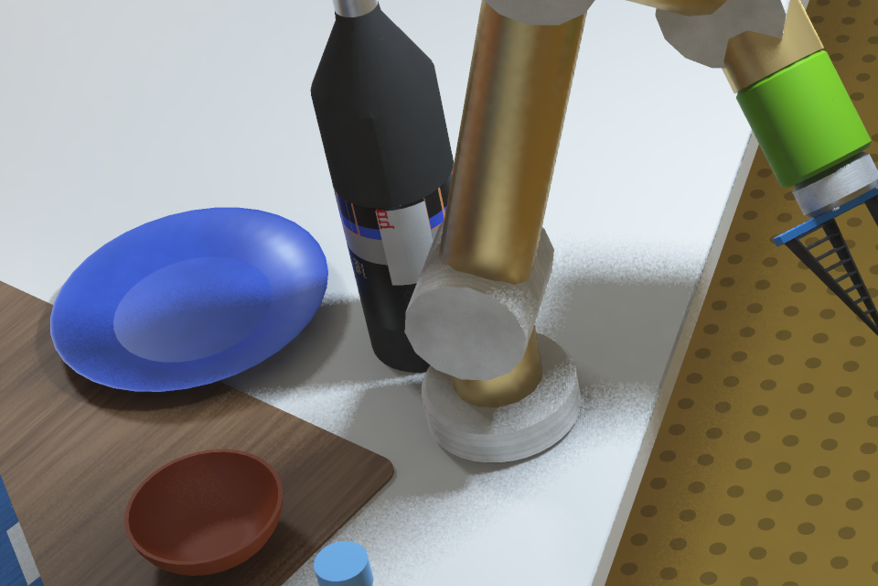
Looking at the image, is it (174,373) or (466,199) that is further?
(174,373)

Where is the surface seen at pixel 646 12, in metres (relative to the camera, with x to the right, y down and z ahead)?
(0.181, -0.245, 2.069)

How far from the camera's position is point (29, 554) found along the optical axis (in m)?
1.511

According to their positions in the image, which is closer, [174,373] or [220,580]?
[220,580]

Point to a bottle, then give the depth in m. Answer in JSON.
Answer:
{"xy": [383, 164], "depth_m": 1.628}

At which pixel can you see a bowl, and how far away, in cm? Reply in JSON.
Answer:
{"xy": [205, 512], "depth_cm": 166.2}

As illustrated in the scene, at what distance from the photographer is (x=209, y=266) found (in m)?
1.880

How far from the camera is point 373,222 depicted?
166.3 centimetres

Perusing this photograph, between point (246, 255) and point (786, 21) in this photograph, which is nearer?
point (786, 21)

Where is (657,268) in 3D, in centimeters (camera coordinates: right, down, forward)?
(16.6, -1.8, 179.7)

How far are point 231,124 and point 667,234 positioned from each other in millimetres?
427

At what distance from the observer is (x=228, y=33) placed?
2.156 metres

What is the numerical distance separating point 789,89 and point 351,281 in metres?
0.454

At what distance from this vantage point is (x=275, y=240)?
187.8 centimetres

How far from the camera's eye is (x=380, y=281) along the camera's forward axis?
1.700 meters

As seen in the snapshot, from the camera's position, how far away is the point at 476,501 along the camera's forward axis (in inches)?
64.39

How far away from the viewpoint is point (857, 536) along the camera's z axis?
2.711 m

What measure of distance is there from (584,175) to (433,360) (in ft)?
1.111

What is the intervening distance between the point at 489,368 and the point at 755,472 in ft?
4.147
